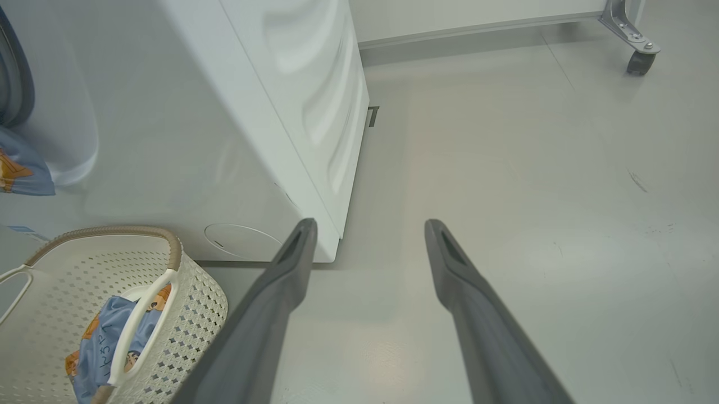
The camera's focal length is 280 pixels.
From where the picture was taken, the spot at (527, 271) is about 37.0 cm away.
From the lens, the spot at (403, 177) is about 54.5 cm away.
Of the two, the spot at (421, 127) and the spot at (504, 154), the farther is the spot at (421, 127).
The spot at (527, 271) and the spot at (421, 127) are 40.3 cm apart.
